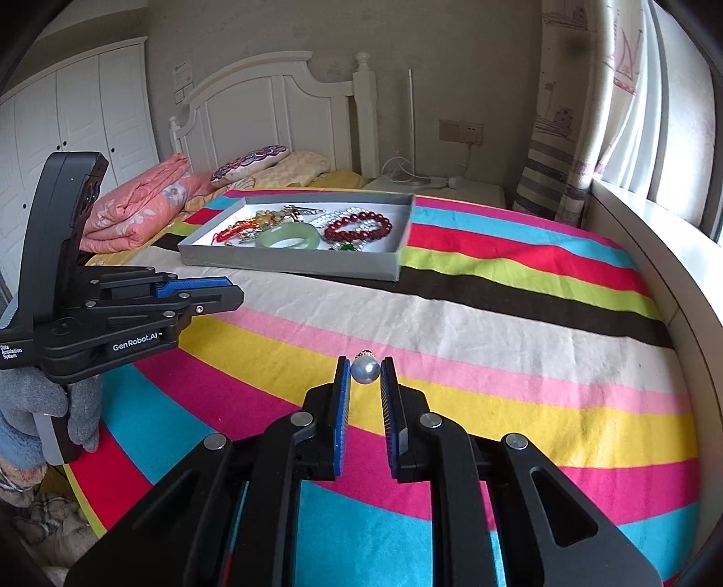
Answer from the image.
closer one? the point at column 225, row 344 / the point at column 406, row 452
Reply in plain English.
Should be the point at column 406, row 452.
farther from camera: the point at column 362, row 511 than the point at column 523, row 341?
no
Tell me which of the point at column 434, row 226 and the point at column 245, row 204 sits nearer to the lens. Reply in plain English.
The point at column 434, row 226 is nearer the lens.
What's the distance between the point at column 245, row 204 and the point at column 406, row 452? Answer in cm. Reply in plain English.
Looks like 47.5 cm.
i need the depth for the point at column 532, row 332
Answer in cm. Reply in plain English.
I'd say 20.0 cm.
